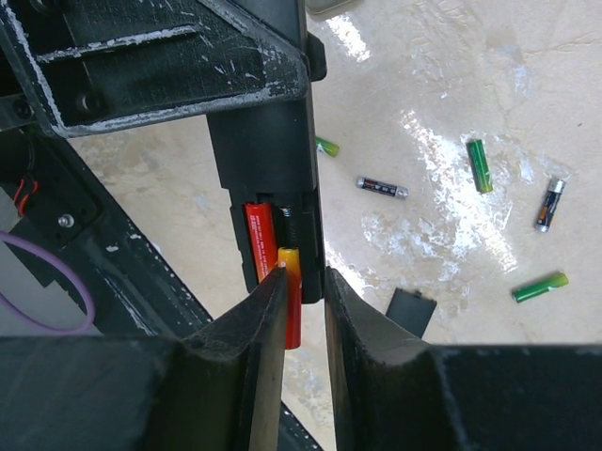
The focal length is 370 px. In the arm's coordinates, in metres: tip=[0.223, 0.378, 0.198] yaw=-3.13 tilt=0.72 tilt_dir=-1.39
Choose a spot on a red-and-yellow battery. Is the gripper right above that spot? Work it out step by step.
Red-and-yellow battery: at (260, 221)
Spot straight below the gripper: (306, 273)
Offset right in the picture: about -0.018 m
Offset up in the picture: about 0.022 m
Picture right, in the arm's axes = (cos(yaw), sin(yaw)) = (cos(-3.13), sin(-3.13)) = (-1.000, -0.012)
Picture up, in the arm's axes = (-sin(yaw), cos(yaw)) = (0.012, -1.000)
Move = offset right * picture right + offset up * picture up = -0.018 * (-1.000, -0.012) + 0.022 * (0.012, -1.000) = (0.018, -0.022) m
New position = tip + move = (0.223, 0.378) + (0.018, -0.022) = (0.241, 0.356) m
Length of the move = sqrt(0.018^2 + (-0.022)^2) = 0.028 m
Lined up (within 0.02 m)? 0.028 >= 0.02, so no
